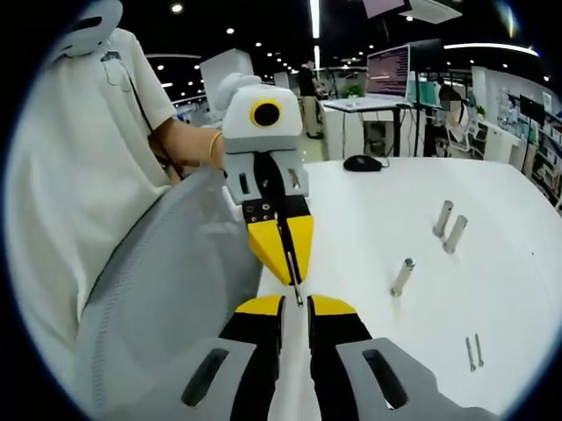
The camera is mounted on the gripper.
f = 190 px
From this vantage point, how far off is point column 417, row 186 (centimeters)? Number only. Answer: 38
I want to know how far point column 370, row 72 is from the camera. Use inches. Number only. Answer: 25
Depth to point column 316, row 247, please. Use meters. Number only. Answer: 0.29
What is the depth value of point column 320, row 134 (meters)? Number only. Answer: 3.50
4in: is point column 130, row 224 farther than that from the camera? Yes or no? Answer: yes
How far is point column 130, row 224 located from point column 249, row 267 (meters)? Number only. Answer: 0.19
